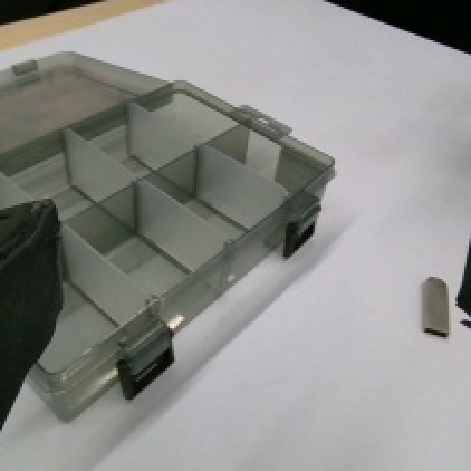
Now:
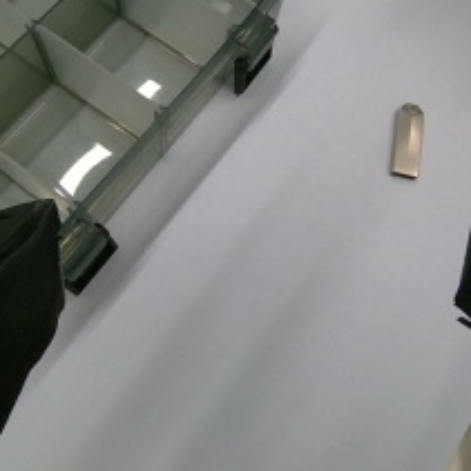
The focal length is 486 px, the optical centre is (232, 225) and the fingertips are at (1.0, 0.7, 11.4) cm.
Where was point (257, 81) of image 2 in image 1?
[302, 250]
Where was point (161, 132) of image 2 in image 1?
[226, 265]
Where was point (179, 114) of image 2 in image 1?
[241, 256]
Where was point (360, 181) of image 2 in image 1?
[396, 334]
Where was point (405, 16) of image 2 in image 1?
[422, 218]
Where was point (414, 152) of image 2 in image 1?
[442, 314]
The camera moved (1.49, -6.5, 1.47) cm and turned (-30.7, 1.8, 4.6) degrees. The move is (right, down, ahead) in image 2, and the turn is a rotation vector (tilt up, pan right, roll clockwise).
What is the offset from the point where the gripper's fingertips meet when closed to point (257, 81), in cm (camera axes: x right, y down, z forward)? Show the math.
In image 1: (302, 250)
Lens distortion: small
With the camera's turn undone = (302, 250) rotated by (30.7, -1.8, -4.6) degrees = (285, -36)
Disparity in y = -36 - 81 = -117 px
Pixels from centre = -36 - 225 = -261 px
Depth = (focal length × move down - pixels from centre × move ahead) / disparity = (486 × (-6.5) - (-261) × 1.47) / (-117) = (-3159 - (-383.67)) / (-117) = -2775.33 / (-117) = 23.7 cm
Right of the camera = (x - centre x) × depth / focal length = (257 - 232) × 23.7 / 486 = 1.2 cm
Down from the camera = (y - centre y) × depth / focal length = (81 - 225) × 23.7 / 486 = -7.0 cm
From the fingertips = (right, down, depth) - fingertips = (1.2, -7.0, 23.7) - (1.0, 0.7, 11.4) = (0.2, -7.7, 12.3) cm
Between the fingers? no
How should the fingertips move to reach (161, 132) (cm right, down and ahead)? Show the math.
In image 1: (226, 265)
Lens distortion: small
With the camera's turn undone = (226, 265) rotated by (30.7, -1.8, -4.6) degrees = (201, -11)
Disparity in y = -11 - 132 = -143 px
Pixels from centre = -11 - 225 = -236 px
Depth = (focal length × move down - pixels from centre × move ahead) / disparity = (486 × (-6.5) - (-236) × 1.47) / (-143) = (-3159 - (-346.92)) / (-143) = -2812.08 / (-143) = 19.7 cm
Right of the camera = (x - centre x) × depth / focal length = (161 - 232) × 19.7 / 486 = -2.9 cm
Down from the camera = (y - centre y) × depth / focal length = (132 - 225) × 19.7 / 486 = -3.8 cm
From the fingertips = (right, down, depth) - fingertips = (-2.9, -3.8, 19.7) - (1.0, 0.7, 11.4) = (-3.9, -4.5, 8.3) cm
Between the fingers? no
